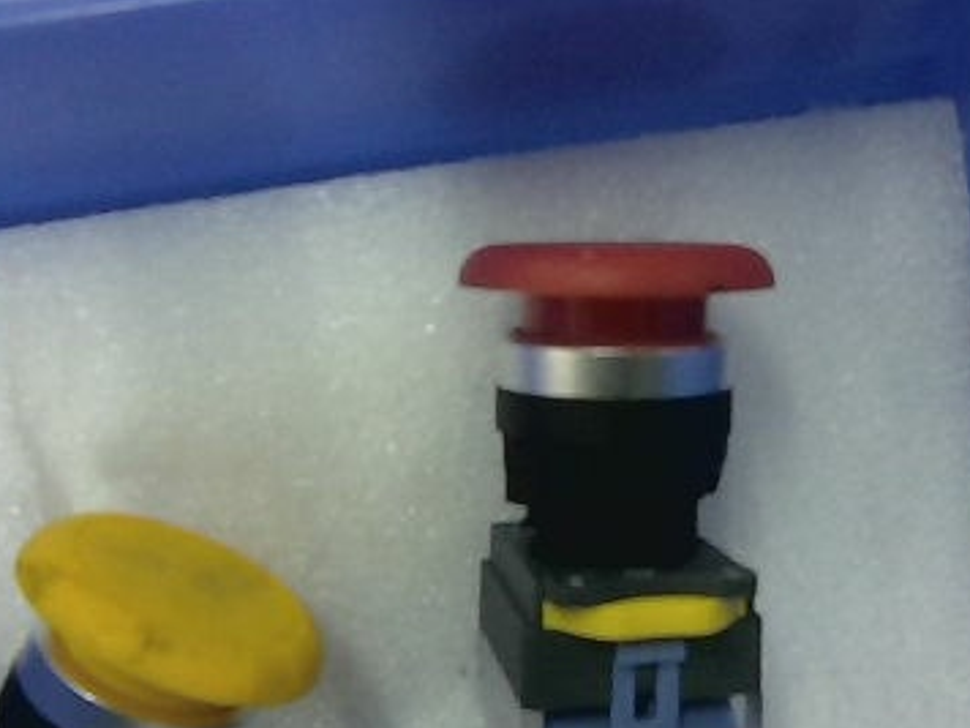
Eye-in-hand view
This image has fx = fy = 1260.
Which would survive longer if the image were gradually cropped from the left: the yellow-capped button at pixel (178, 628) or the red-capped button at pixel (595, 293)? the red-capped button
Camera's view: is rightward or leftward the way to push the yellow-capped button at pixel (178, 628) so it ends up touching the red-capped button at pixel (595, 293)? rightward
